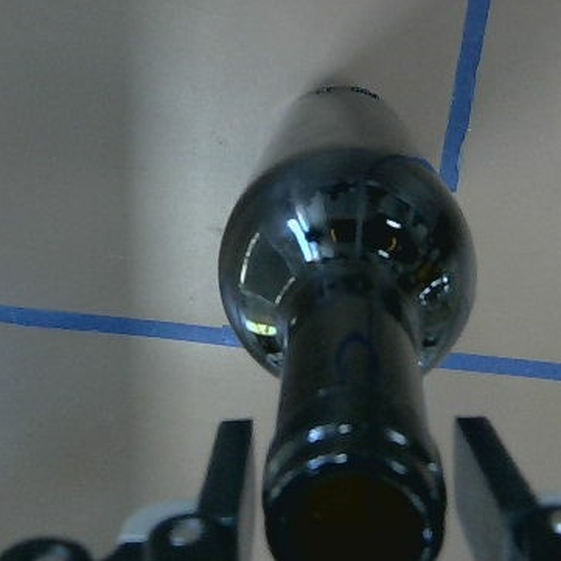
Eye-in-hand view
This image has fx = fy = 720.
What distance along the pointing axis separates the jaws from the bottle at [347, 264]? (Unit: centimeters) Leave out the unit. 2.4
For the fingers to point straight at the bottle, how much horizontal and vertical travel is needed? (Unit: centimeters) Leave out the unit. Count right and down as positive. 0.0, -3.8
